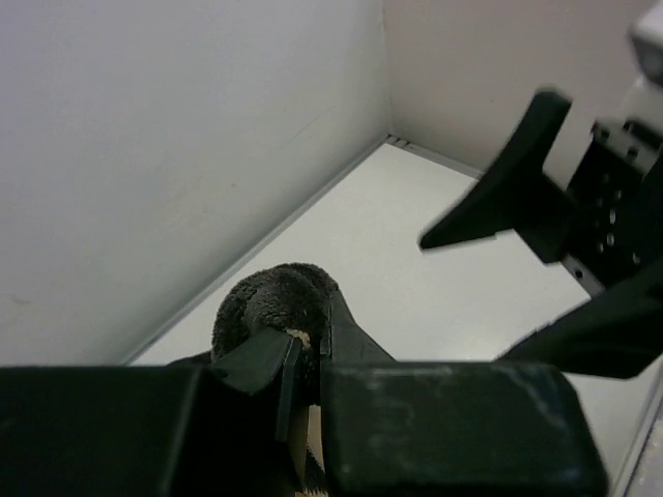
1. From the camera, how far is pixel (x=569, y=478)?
2.9 cm.
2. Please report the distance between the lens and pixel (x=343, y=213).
90.9 cm.
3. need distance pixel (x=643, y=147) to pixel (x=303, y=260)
68.4 cm.
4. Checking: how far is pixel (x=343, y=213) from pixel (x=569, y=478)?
88.7 cm.
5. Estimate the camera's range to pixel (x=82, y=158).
56.2 cm.
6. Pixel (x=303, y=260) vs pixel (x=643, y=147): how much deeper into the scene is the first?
64.7 cm.
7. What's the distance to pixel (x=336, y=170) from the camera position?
101.1 cm.
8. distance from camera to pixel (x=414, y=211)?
88.1 cm.
